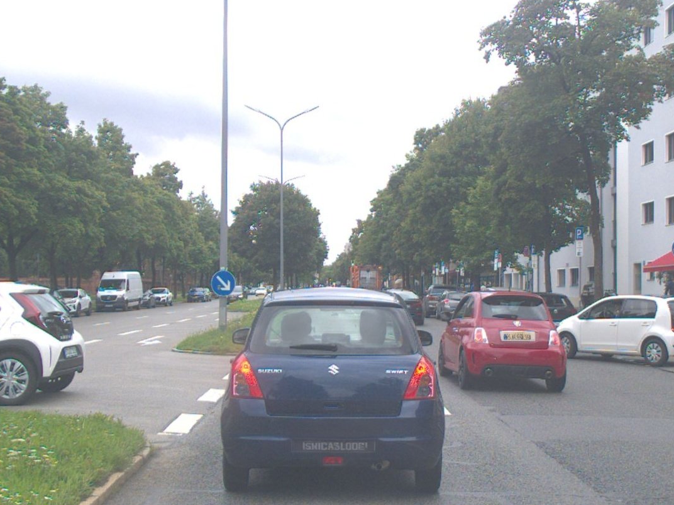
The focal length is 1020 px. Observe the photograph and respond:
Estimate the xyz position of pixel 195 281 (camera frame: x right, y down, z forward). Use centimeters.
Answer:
(-336, 65, 2426)

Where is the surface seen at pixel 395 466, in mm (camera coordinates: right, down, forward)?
(416, 1459, 7220)

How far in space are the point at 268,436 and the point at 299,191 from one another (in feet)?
227

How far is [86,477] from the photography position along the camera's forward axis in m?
7.02

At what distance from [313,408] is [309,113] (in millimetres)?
48108

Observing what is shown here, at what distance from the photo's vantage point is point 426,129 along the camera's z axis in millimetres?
73648

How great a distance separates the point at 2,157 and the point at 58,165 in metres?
11.9

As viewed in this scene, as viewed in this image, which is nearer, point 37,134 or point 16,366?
point 16,366

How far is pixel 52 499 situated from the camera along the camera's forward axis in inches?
237

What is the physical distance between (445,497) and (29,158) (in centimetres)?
4531

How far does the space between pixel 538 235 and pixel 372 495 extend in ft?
108

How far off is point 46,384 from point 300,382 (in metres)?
6.56

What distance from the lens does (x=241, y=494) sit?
280 inches

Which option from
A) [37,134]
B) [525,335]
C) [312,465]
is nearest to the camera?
[312,465]

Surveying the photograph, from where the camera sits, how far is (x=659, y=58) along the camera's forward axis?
30489mm

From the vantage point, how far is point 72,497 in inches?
254

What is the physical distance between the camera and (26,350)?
42.1ft

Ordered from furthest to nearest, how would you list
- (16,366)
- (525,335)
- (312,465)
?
(525,335) → (16,366) → (312,465)

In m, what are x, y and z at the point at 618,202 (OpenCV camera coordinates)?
(15.86, -2.68, 56.99)

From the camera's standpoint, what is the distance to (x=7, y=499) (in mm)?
5627

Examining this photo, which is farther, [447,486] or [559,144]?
[559,144]

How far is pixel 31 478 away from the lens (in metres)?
6.31

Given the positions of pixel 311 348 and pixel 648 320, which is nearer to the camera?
pixel 311 348
